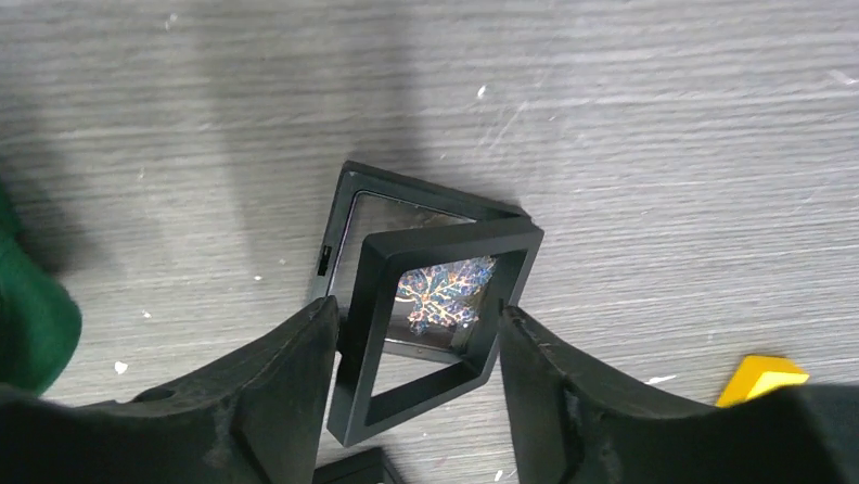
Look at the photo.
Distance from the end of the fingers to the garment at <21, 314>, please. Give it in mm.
Something like 118 mm.
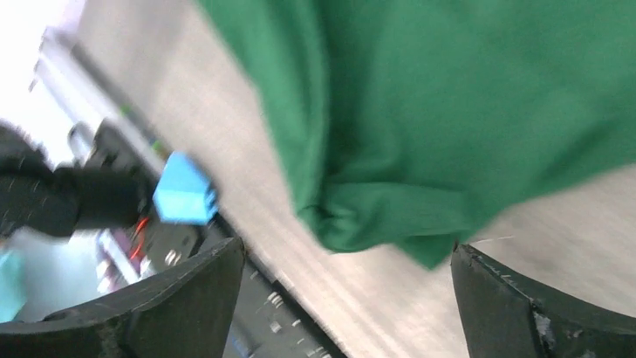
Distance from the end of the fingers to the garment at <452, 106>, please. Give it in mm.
Something like 110 mm.
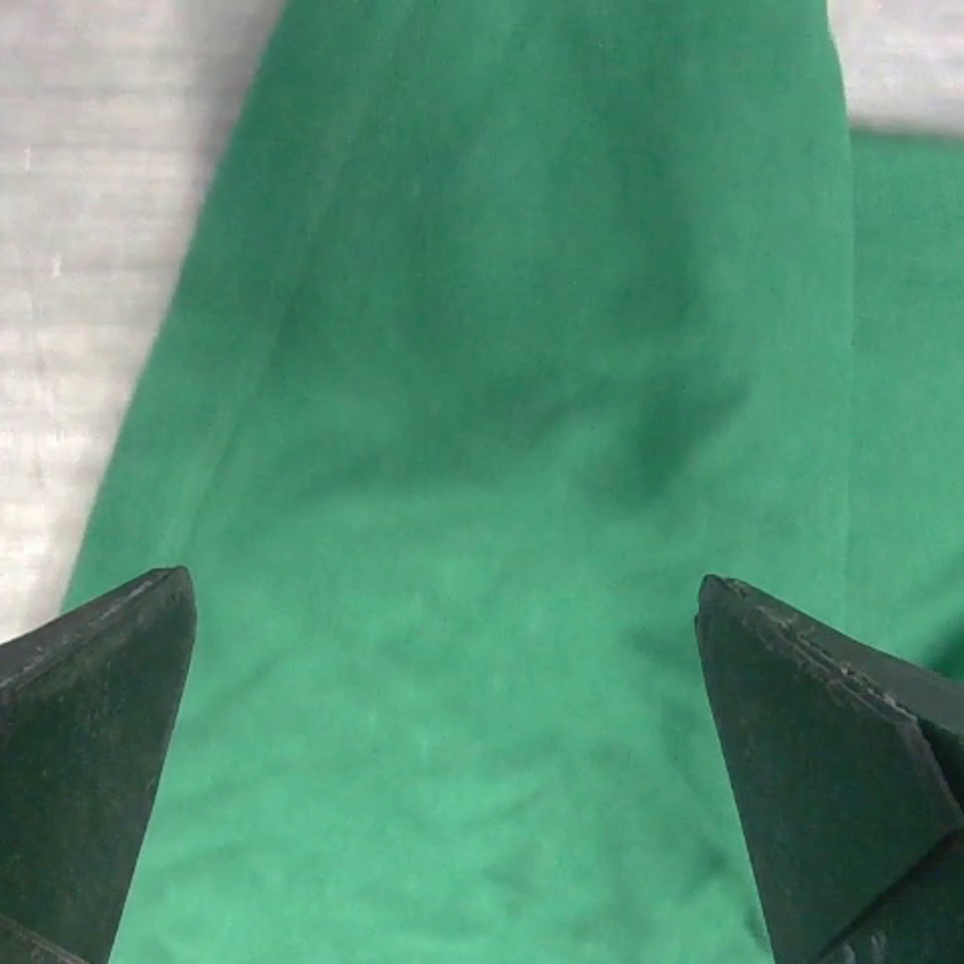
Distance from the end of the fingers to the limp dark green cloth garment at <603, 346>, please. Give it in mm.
Something like 63 mm.
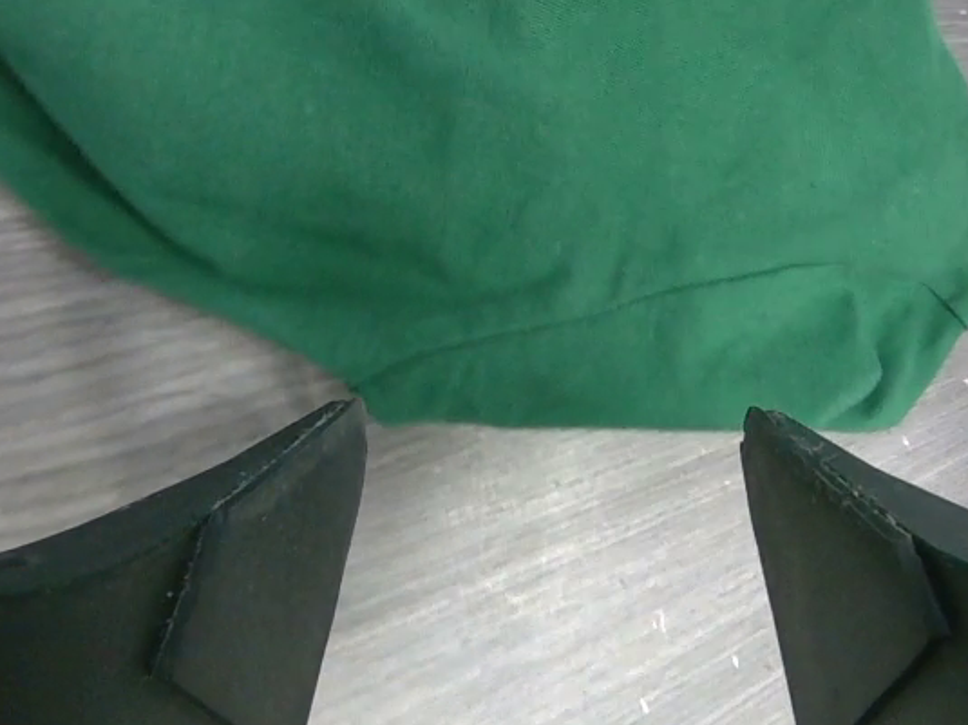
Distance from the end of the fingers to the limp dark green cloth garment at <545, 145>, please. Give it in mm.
Something like 55 mm.
